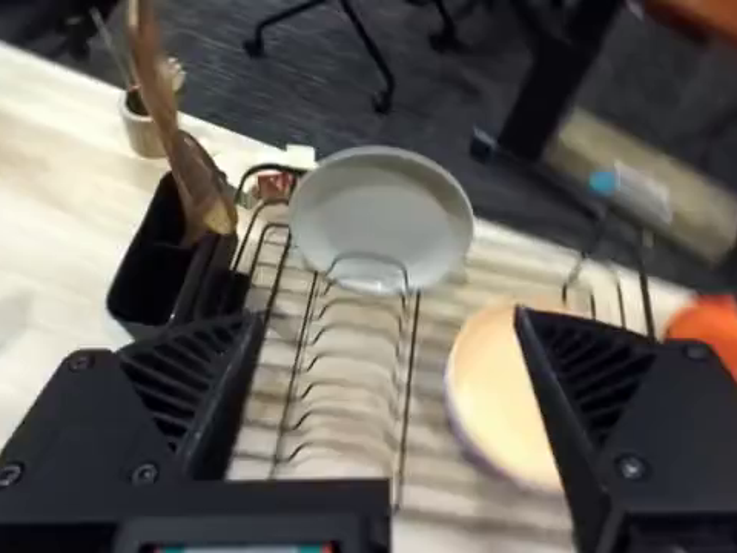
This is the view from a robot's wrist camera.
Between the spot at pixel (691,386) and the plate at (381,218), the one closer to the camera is the spot at pixel (691,386).
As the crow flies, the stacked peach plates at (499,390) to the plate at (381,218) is 196 mm.
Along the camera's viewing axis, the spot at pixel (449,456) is 514 mm out.
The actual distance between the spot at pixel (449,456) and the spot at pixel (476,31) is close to 2171 mm.
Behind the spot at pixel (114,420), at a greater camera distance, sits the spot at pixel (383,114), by 1847 mm.
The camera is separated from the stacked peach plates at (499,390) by 511 mm.
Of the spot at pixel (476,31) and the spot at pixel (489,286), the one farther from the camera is the spot at pixel (476,31).
